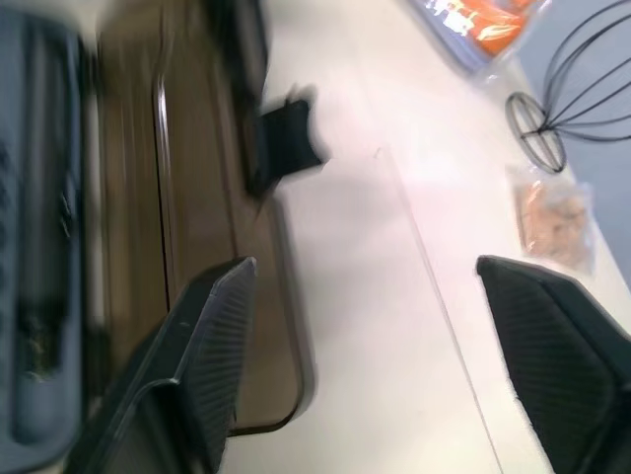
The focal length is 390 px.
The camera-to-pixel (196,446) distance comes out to 6.3 centimetres.
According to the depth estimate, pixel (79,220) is 17.5 centimetres from the camera.
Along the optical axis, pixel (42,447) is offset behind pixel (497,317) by 4.7 centimetres.
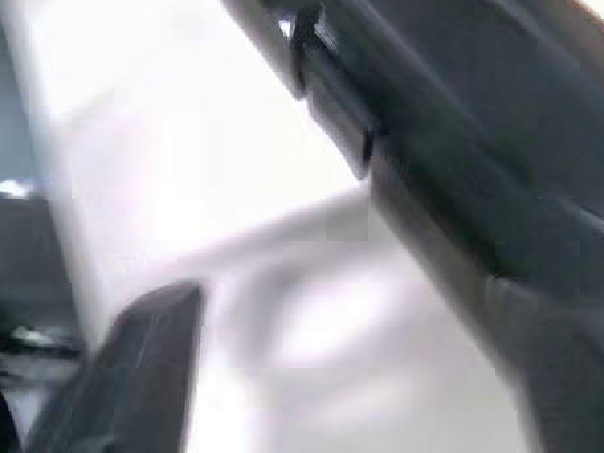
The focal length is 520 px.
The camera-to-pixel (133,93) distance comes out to 18.4 centimetres.
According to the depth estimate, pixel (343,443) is 12.8 centimetres from the camera.
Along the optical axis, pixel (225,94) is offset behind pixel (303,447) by 5.2 centimetres.
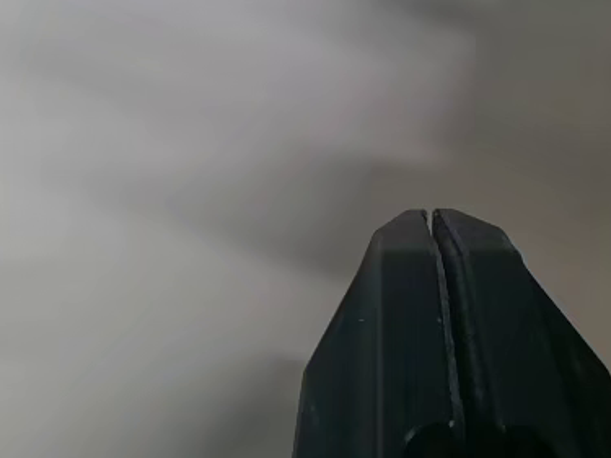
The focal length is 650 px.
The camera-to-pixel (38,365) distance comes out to 11.2 centimetres.
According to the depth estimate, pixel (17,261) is 12.1 centimetres from the camera.
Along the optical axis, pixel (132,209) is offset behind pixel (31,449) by 2.4 centimetres.
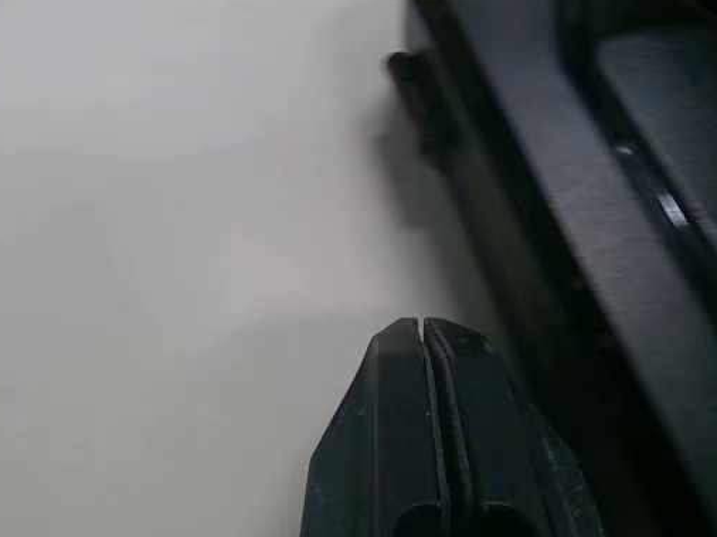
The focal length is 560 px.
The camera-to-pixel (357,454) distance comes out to 6.3 centimetres.
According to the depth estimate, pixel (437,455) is 6.2 centimetres from the camera.
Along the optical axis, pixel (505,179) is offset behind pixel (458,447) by 2.6 centimetres.
